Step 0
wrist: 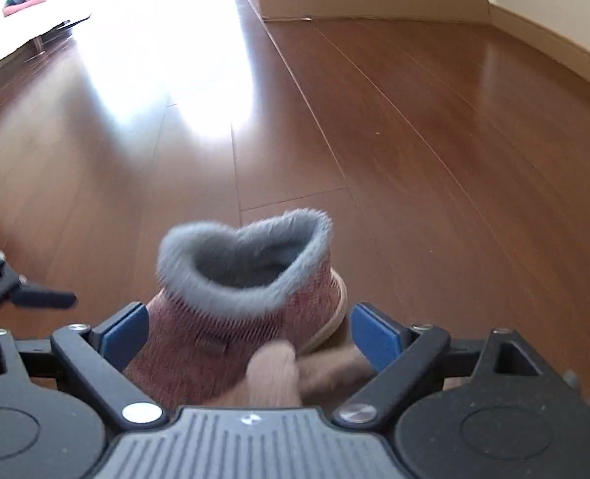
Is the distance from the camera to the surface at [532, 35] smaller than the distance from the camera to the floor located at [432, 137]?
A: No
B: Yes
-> A: No
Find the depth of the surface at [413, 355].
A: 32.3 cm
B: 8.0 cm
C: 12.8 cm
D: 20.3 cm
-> B: 8.0 cm
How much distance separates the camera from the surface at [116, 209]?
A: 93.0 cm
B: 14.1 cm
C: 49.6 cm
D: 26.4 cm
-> C: 49.6 cm
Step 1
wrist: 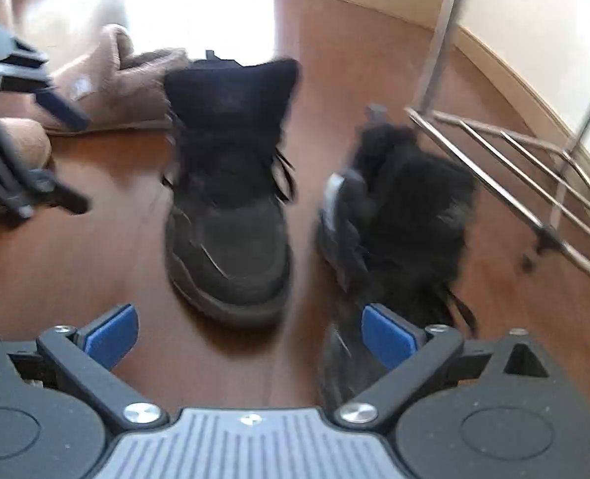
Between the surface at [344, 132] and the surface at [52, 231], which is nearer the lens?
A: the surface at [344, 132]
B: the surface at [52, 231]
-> B: the surface at [52, 231]
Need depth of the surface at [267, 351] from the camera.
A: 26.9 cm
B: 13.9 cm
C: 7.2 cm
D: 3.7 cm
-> A: 26.9 cm
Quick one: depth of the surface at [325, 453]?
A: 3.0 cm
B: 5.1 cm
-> B: 5.1 cm
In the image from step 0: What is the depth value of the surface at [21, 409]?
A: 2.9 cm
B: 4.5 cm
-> B: 4.5 cm
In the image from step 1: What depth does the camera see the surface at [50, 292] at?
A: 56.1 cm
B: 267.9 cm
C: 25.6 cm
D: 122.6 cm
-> C: 25.6 cm
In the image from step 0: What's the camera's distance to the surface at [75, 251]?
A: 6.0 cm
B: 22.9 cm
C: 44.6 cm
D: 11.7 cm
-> C: 44.6 cm
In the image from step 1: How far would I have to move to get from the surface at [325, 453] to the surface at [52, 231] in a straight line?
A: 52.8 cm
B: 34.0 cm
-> B: 34.0 cm
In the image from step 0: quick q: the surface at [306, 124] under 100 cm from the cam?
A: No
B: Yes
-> B: Yes
